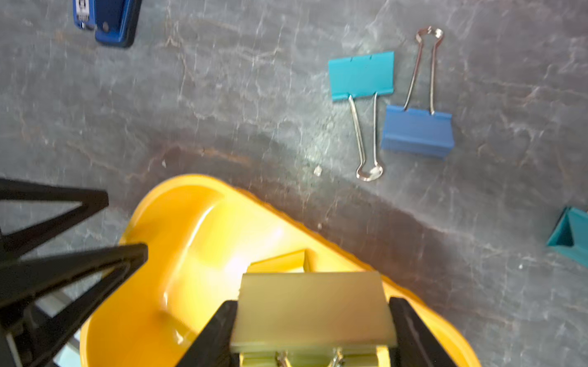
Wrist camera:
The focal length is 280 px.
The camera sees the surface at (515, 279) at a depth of 0.209 meters.
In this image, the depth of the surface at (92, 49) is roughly 0.284 meters.
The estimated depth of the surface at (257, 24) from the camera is 0.248 meters.
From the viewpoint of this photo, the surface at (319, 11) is 0.235 meters away.
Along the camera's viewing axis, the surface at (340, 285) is 0.097 meters out.
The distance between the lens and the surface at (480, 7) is 0.207 meters.
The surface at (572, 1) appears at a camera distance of 0.192 meters.
